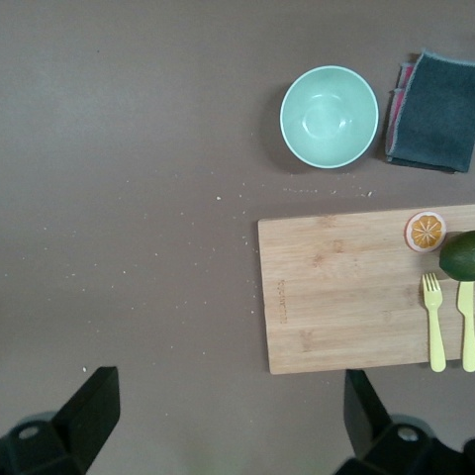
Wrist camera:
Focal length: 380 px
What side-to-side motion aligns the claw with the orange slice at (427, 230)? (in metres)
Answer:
0.247 metres right
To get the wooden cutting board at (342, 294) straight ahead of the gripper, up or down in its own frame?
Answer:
down
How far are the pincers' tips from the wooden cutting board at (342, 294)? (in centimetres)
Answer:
41.3 centimetres
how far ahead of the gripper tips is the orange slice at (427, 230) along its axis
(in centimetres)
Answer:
37.3 centimetres
